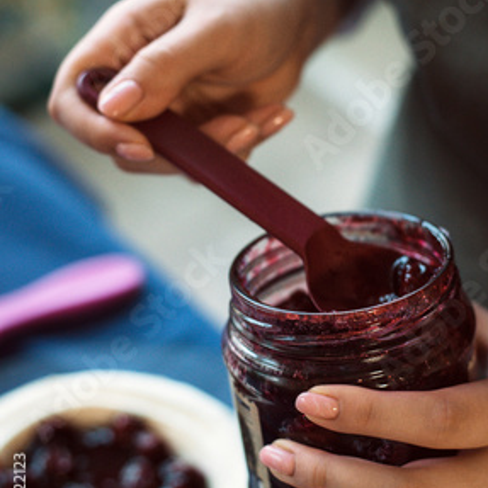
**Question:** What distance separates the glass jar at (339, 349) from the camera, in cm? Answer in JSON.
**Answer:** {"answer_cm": 42.9}

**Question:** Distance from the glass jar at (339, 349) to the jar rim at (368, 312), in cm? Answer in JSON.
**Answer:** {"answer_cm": 1.6}

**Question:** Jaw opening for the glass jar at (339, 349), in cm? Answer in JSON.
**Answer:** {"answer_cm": 9.6}

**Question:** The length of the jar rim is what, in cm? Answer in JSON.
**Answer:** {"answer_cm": 7.7}

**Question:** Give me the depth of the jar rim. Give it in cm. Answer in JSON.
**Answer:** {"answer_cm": 42.7}

